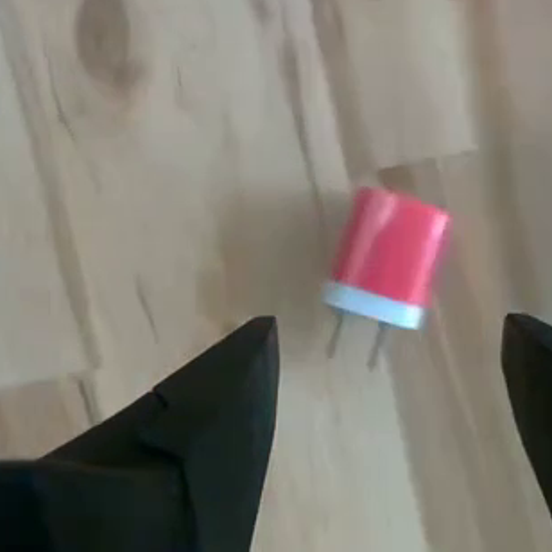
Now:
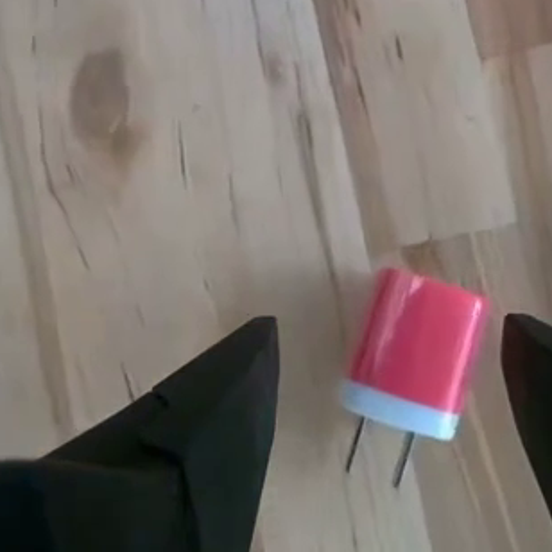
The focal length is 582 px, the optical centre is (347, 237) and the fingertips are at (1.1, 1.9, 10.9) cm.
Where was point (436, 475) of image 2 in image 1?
[404, 360]
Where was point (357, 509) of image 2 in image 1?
[337, 390]
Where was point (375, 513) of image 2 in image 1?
[352, 392]
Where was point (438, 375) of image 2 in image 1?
[407, 275]
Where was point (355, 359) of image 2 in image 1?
[337, 264]
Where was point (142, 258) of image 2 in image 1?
[147, 182]
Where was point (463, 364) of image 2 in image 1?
[428, 267]
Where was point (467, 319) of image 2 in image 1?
[433, 229]
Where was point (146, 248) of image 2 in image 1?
[150, 172]
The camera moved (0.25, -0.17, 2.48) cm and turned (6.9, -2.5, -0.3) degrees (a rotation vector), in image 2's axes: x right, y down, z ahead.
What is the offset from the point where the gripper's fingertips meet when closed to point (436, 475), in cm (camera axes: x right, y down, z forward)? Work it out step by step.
Same point in image 1: (404, 360)
Lens distortion: small
Without the rotation = (404, 360) rotated by (-6.9, 2.5, 0.3) degrees = (431, 437)
Parallax in y = 437 - 475 = -38 px
Pixels from centre = 437 - 237 = 200 px
Depth = (focal length * move down - pixels from centre * move ahead) / parallax = (582 * (-0.17) - 200 * 2.48) / (-38) = (-98.94 - 496) / (-38) = -594.94 / (-38) = 15.7 cm
Right of the camera = (x - centre x) * depth / focal length = (436 - 347) * 15.7 / 582 = 2.4 cm
Down from the camera = (y - centre y) * depth / focal length = (475 - 237) * 15.7 / 582 = 6.4 cm
Offset = (right, down, depth) - fingertips = (2.4, 6.4, 15.7) - (1.1, 1.9, 10.9) = (1.3, 4.5, 4.8) cm
Between the fingers? no
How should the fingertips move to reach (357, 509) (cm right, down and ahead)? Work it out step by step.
Same point in image 1: (337, 390)
Lens distortion: small
Without the rotation = (337, 390) rotated by (-6.9, 2.5, 0.3) degrees = (362, 468)
Parallax in y = 468 - 509 = -41 px
Pixels from centre = 468 - 237 = 231 px
Depth = (focal length * move down - pixels from centre * move ahead) / parallax = (582 * (-0.17) - 231 * 2.48) / (-41) = (-98.94 - 572.88) / (-41) = -671.82 / (-41) = 16.4 cm
Right of the camera = (x - centre x) * depth / focal length = (357 - 347) * 16.4 / 582 = 0.3 cm
Down from the camera = (y - centre y) * depth / focal length = (509 - 237) * 16.4 / 582 = 7.7 cm
Offset = (right, down, depth) - fingertips = (0.3, 7.7, 16.4) - (1.1, 1.9, 10.9) = (-0.8, 5.8, 5.5) cm
Between the fingers? no
